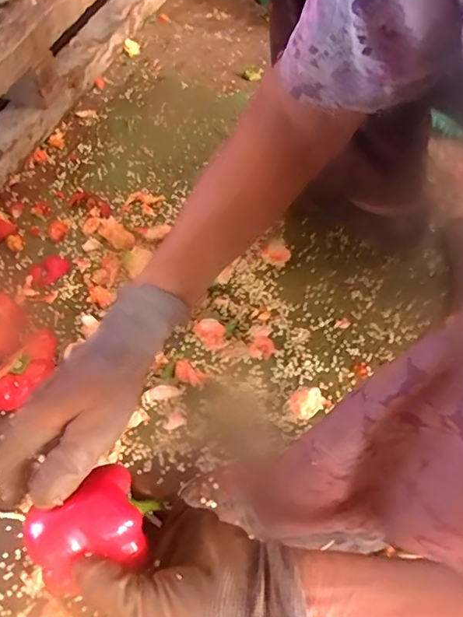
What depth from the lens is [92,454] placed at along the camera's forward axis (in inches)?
11.35

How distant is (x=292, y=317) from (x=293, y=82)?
301mm

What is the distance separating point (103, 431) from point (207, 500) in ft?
0.604

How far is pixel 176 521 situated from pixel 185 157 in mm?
538

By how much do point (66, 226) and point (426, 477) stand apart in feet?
1.773

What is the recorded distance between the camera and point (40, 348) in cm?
49.2

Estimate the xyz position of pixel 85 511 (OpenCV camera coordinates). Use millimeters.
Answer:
(-94, 129, 293)

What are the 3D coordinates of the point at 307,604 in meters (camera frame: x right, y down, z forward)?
(0.039, 0.161, 0.271)

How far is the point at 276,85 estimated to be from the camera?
0.335 m

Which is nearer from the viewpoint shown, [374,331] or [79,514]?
[79,514]

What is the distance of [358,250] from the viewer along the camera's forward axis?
63.5cm

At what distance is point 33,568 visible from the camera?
41.3 centimetres

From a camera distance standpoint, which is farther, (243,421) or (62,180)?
(62,180)

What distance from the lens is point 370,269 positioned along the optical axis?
62.0 cm

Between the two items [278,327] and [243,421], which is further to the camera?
[278,327]

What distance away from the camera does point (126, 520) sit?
0.296 metres

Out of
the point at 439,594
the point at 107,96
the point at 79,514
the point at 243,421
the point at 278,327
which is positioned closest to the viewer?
the point at 439,594

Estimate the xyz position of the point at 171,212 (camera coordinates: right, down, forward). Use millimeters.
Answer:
(-85, -131, 642)

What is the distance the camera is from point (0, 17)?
596 millimetres

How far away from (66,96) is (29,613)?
0.706 metres

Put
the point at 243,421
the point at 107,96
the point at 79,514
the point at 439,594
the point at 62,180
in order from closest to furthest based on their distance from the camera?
the point at 439,594 < the point at 79,514 < the point at 243,421 < the point at 62,180 < the point at 107,96

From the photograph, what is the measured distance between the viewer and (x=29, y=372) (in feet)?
1.565

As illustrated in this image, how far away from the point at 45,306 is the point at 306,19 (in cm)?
41.4
